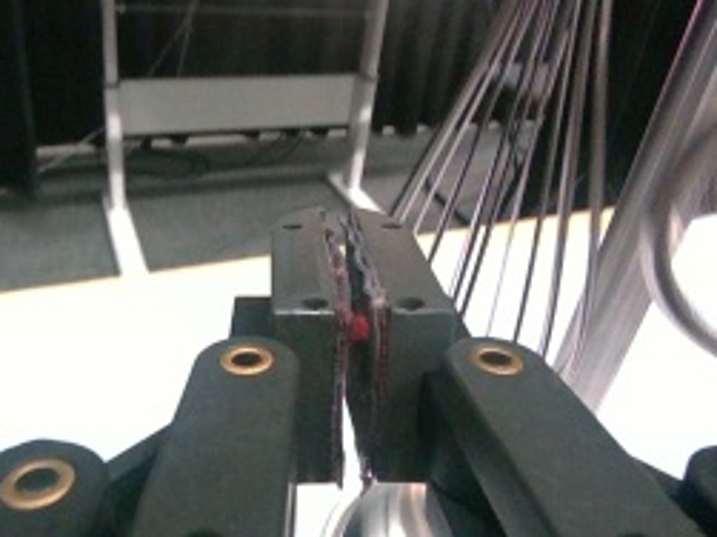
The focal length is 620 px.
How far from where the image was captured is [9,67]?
4.381ft

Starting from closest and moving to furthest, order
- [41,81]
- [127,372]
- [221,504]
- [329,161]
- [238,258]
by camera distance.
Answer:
[221,504]
[127,372]
[238,258]
[41,81]
[329,161]

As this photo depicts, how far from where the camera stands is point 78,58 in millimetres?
1781

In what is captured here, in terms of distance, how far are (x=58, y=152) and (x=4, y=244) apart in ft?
1.601

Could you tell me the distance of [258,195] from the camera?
1.968m

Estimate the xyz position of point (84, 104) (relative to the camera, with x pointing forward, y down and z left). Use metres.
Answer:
(1.861, -0.522, 0.871)

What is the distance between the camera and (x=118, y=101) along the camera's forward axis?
152.3 cm

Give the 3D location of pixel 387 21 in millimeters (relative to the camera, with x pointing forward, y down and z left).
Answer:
(1996, -797, -89)

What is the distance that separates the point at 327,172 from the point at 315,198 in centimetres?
20.3

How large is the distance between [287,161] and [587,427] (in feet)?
7.232

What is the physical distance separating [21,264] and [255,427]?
1.622 m

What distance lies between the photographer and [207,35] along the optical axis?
1.778 meters

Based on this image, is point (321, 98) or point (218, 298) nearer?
point (218, 298)

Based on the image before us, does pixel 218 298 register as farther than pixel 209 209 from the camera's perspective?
No

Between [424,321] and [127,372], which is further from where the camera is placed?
[127,372]

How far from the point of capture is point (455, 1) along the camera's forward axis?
204.6 cm

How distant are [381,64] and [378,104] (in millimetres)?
141

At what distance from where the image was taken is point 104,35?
1.393m

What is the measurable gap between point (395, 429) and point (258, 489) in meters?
0.033

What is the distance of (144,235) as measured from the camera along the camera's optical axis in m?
1.652

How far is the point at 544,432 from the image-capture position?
0.208ft

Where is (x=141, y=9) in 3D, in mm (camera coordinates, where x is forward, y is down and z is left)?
(1627, -716, 599)

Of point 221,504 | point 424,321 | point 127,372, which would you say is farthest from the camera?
point 127,372
